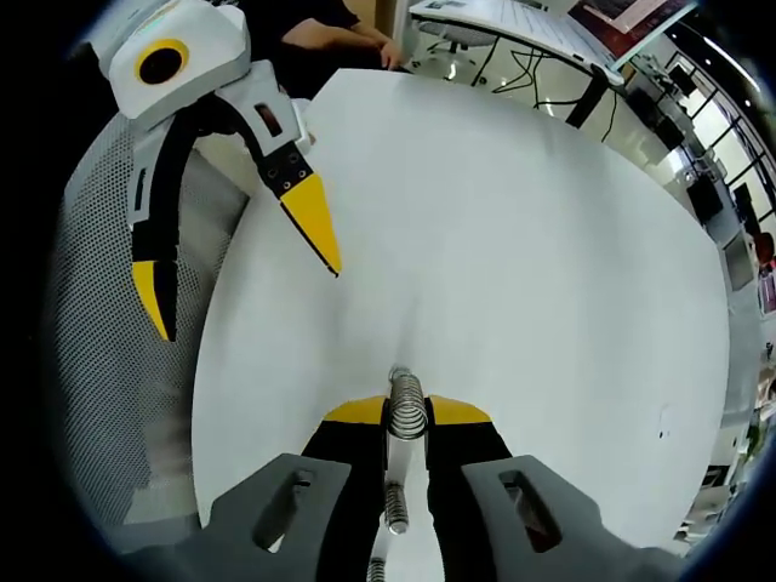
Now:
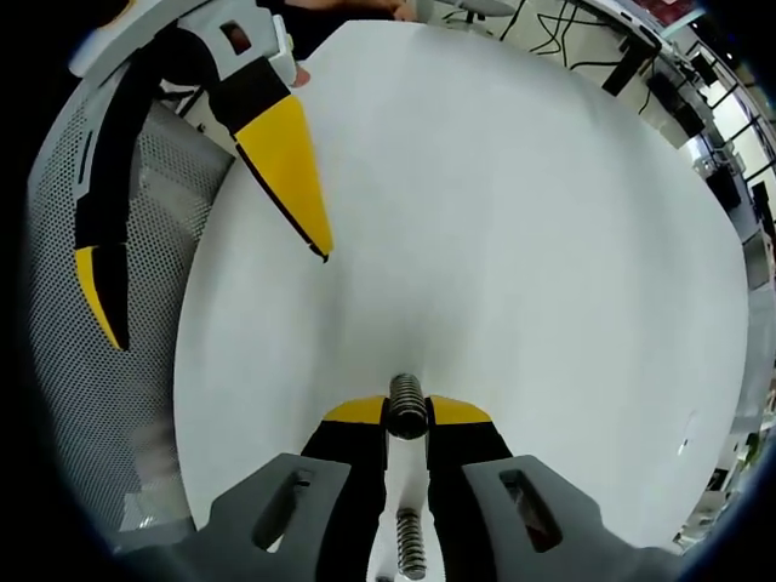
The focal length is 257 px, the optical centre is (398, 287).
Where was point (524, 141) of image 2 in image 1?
[490, 178]
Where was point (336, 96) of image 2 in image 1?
[334, 143]
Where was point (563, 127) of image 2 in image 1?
[526, 161]
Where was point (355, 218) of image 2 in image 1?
[355, 249]
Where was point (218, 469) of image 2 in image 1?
[234, 465]
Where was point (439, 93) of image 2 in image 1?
[420, 140]
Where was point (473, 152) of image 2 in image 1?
[447, 192]
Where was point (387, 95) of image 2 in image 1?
[376, 143]
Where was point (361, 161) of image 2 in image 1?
[358, 203]
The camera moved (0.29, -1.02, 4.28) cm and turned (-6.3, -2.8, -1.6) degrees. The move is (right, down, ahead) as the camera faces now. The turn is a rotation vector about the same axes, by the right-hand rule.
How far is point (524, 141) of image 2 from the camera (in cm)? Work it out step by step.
Same point in image 1: (490, 178)
Lens distortion: too large to triangulate
Estimated depth ≈ 16.6 cm
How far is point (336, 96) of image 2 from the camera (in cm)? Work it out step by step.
Same point in image 1: (334, 143)
Lens distortion: too large to triangulate
Estimated depth ≈ 17.2 cm
